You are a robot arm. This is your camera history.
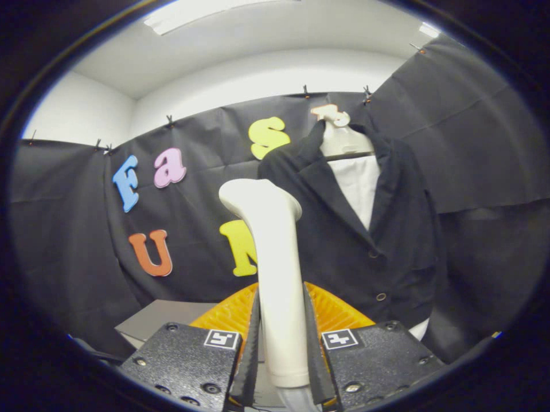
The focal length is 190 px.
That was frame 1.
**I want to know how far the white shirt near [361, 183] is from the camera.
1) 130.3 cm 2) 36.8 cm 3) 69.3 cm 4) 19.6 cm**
2)

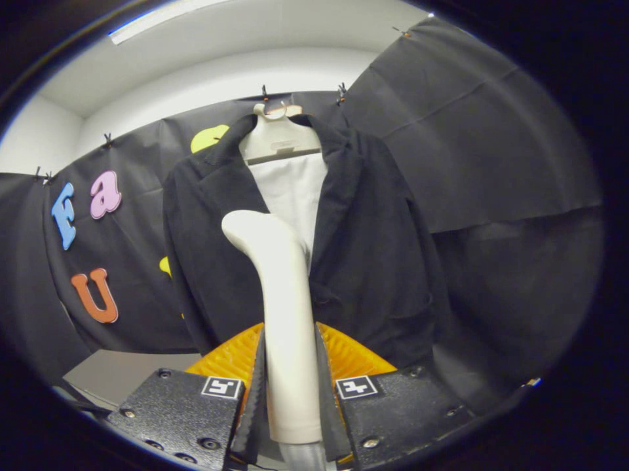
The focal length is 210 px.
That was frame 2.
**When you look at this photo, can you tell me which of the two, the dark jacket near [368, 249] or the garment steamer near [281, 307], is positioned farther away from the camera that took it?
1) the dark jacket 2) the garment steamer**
1)

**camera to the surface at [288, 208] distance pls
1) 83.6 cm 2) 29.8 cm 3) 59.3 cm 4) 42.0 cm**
2)

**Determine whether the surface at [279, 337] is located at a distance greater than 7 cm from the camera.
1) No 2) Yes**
2)

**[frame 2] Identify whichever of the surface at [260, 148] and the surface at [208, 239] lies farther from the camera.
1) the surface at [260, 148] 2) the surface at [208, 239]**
1)

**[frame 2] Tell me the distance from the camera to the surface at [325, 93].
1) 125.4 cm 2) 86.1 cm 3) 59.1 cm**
2)

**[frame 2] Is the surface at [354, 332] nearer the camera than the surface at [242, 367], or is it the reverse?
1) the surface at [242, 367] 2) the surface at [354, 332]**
1)

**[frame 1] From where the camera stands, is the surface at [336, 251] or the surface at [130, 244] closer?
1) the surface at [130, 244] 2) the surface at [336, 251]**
2)

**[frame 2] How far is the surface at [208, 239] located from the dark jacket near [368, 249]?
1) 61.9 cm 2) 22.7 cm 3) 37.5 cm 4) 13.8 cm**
2)

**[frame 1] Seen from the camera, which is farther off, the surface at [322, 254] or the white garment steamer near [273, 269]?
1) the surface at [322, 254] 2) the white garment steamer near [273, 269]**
1)

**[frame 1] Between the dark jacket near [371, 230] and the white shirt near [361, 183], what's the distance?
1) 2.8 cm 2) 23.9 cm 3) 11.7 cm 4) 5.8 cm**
3)

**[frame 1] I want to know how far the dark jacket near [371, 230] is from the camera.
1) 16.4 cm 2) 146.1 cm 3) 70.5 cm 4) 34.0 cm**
4)

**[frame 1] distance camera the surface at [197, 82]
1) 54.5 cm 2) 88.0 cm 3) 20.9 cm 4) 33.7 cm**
2)

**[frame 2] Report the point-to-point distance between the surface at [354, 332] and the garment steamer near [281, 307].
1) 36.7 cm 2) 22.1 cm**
2)

